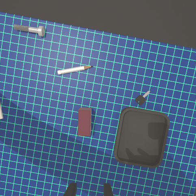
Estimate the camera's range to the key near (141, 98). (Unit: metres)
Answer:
0.423 metres
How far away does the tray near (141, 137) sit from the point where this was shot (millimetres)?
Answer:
432 millimetres
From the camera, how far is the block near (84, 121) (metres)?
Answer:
0.389 metres
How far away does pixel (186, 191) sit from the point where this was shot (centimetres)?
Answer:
44.7 centimetres
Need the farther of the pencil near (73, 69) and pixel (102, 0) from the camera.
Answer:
pixel (102, 0)
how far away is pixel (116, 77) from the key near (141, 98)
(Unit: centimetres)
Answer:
8.2 centimetres
